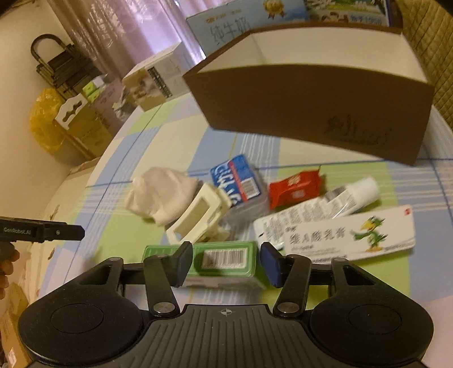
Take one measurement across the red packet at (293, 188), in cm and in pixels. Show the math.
True size: about 3.1 cm
Edge pixels: (289, 176), (298, 202)
Size in pixels = sqrt((298 - 289)^2 + (202 - 176)^2) = 28 px
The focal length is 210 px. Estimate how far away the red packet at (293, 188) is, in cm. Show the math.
Depth = focal length * true size / size in pixels = 210 * 3.1 / 28 = 23.2 cm
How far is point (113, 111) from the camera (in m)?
1.110
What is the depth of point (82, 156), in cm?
134.4
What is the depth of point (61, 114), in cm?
107.4
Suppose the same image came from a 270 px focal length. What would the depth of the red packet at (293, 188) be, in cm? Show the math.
Depth = focal length * true size / size in pixels = 270 * 3.1 / 28 = 29.9 cm
